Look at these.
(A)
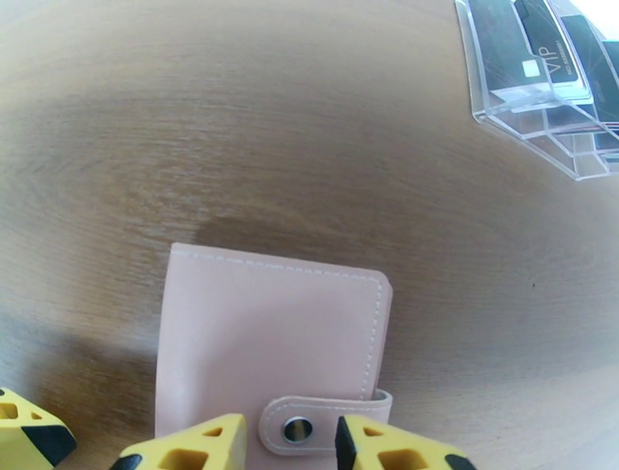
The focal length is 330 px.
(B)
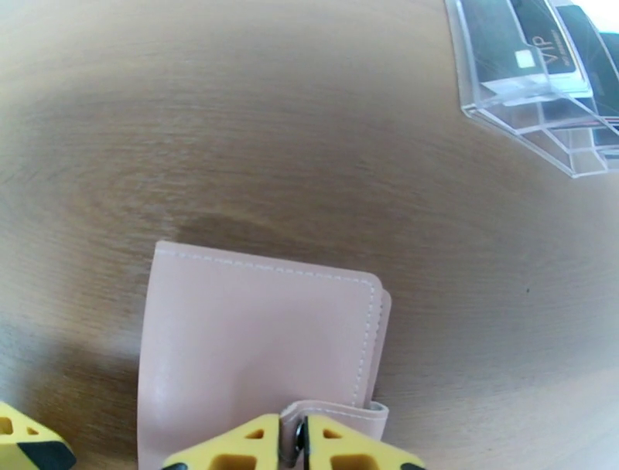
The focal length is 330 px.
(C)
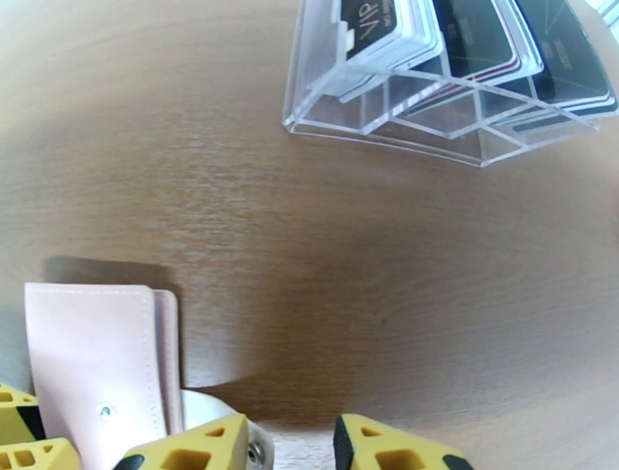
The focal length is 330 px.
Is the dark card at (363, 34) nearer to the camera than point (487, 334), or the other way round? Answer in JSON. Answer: {"result": "dark card at (363, 34)"}
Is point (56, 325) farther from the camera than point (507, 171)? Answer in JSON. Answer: {"result": false}
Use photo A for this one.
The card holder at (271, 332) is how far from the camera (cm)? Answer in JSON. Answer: {"result_cm": 10.1}
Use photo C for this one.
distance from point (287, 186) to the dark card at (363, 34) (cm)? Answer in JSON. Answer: {"result_cm": 6.8}
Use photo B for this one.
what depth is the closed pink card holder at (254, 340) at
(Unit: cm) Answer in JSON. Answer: {"result_cm": 9.3}
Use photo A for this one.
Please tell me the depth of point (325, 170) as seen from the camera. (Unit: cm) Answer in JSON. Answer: {"result_cm": 12.2}
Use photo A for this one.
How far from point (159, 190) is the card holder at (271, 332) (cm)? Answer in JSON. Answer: {"result_cm": 6.8}
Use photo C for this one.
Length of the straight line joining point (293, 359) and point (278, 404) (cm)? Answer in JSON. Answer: {"result_cm": 2.1}
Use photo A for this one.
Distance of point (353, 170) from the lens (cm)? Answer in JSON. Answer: {"result_cm": 12.4}
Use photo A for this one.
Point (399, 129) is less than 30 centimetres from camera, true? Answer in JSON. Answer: {"result": true}
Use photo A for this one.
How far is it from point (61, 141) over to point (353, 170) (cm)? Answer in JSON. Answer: {"result_cm": 13.3}
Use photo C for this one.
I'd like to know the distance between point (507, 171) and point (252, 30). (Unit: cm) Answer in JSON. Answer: {"result_cm": 14.8}
